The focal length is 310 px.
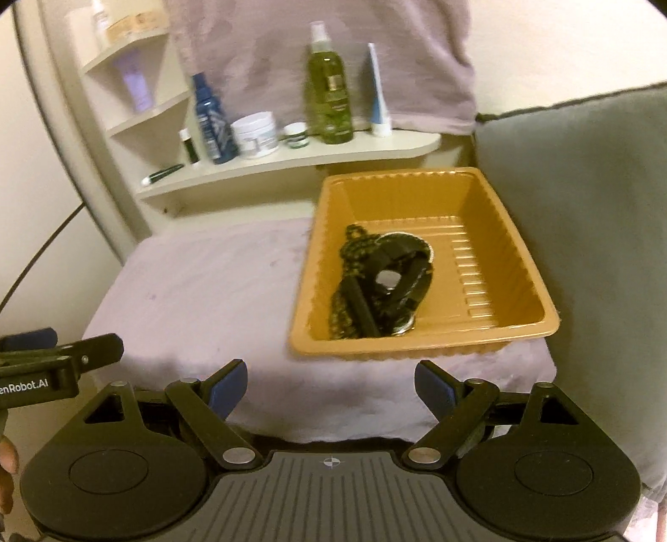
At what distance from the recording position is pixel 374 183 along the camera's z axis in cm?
39.2

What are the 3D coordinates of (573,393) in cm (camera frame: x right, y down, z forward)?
(23.5, 11.6, 22.4)

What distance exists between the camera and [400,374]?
259 millimetres

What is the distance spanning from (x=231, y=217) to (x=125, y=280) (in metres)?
0.207

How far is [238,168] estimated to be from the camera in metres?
0.411

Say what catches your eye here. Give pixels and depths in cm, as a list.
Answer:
- cream shelf (290, 161): 39.7 cm
- pale lilac cloth (197, 284): 38.6 cm
- orange plastic tray (497, 216): 29.5 cm
- grey cushion (586, 250): 20.6 cm

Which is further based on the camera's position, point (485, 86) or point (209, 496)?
point (485, 86)

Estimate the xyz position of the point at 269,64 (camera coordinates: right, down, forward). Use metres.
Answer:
(-0.089, -0.291, 0.367)

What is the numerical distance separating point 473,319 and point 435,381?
20.9 centimetres

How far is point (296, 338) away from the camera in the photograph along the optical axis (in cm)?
22.8

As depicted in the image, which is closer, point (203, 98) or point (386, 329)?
point (386, 329)

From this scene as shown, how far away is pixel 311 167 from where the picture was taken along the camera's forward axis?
0.498m

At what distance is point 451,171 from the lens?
1.196 feet

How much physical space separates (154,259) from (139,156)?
0.616 feet

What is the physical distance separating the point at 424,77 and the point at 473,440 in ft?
1.434

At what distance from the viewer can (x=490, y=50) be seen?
1.123 ft

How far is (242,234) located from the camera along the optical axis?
0.448m

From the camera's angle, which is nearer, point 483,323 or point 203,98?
point 483,323
